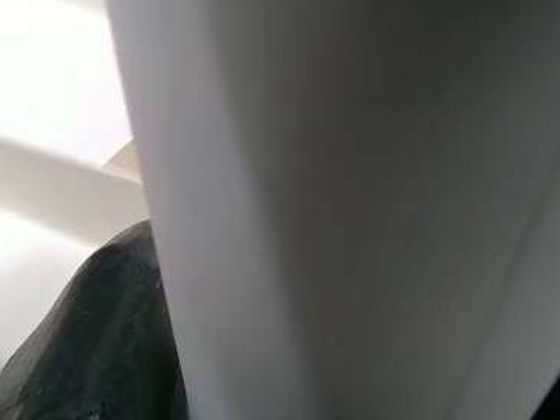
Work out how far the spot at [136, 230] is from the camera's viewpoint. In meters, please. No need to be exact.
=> 0.08 m
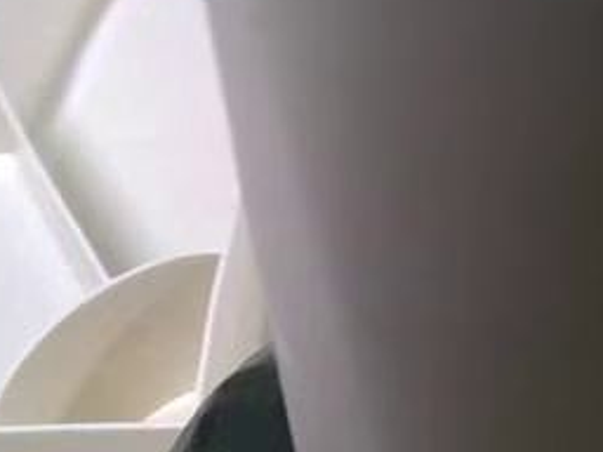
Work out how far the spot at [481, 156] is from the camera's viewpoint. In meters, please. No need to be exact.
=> 0.05 m
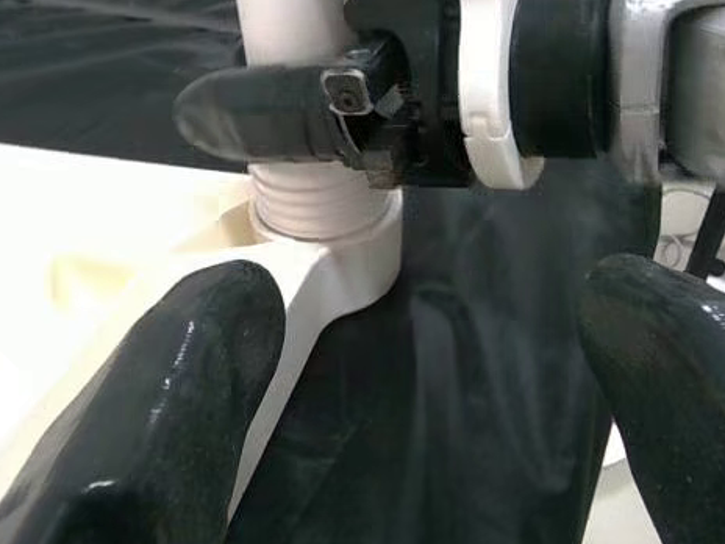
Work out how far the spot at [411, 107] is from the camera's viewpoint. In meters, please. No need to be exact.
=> 0.15 m
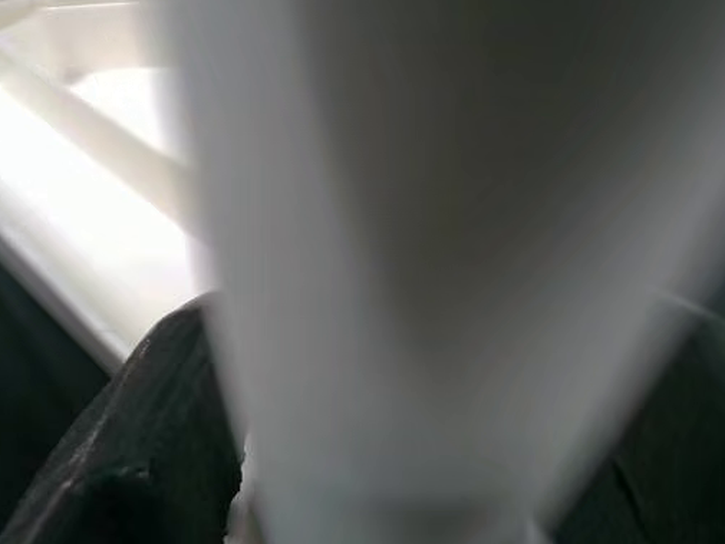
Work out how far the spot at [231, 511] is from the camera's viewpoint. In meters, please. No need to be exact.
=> 0.07 m
